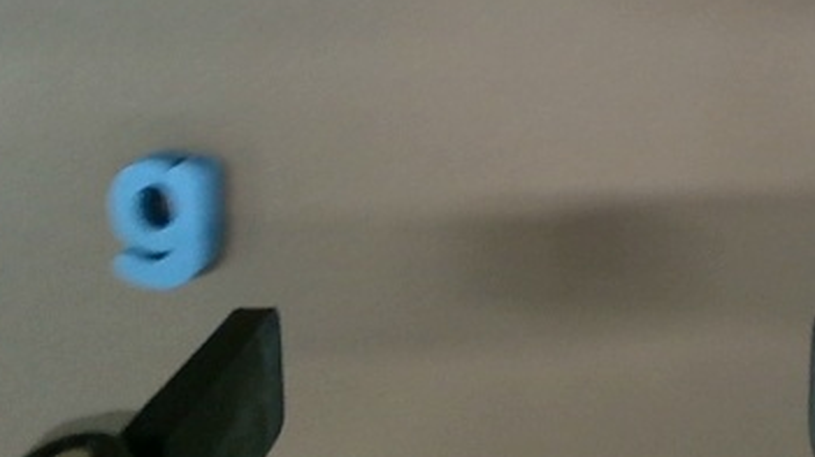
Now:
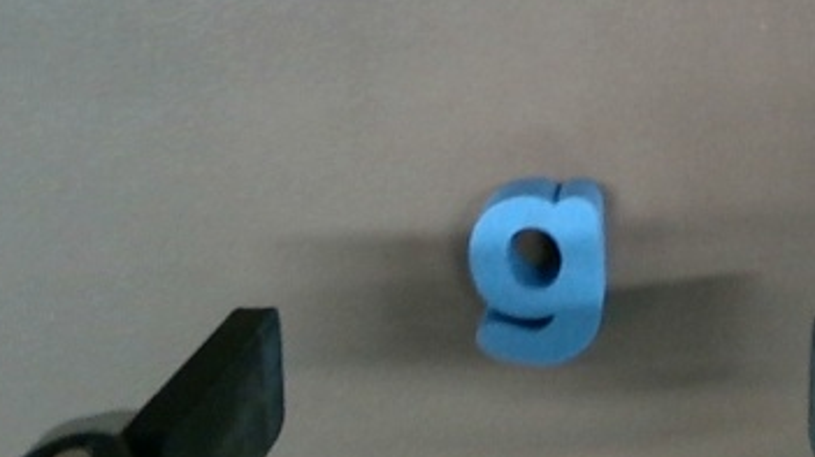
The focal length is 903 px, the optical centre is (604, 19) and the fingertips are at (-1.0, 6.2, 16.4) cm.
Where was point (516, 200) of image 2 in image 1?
[141, 165]
